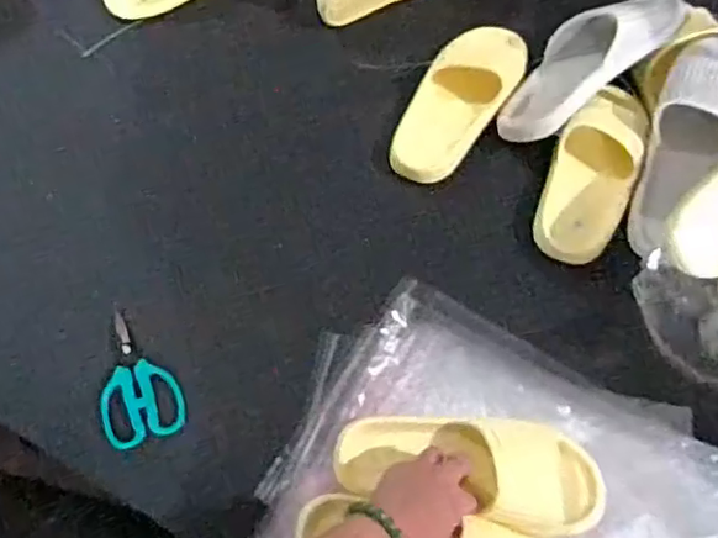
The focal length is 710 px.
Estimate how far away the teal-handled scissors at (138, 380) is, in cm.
76.5
